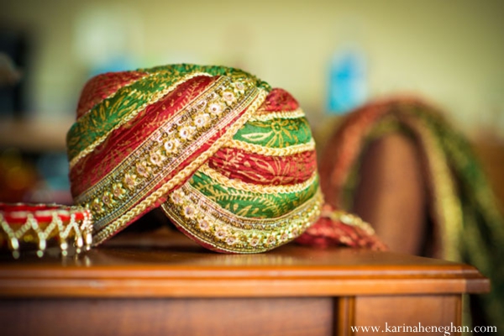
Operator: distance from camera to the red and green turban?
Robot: Approx. 808 millimeters.
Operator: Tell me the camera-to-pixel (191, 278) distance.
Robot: Approx. 738 millimeters.
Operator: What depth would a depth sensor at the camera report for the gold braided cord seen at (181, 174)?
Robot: Approx. 809 millimeters.
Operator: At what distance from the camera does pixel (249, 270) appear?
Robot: Approx. 753 millimeters.
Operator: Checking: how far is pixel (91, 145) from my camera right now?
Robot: Approx. 849 millimeters.
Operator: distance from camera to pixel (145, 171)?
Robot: Approx. 810 millimeters.
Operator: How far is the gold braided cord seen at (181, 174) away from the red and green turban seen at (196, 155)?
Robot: Approx. 24 millimeters.
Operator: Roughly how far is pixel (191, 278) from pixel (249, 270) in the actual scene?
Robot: Approx. 55 millimeters.
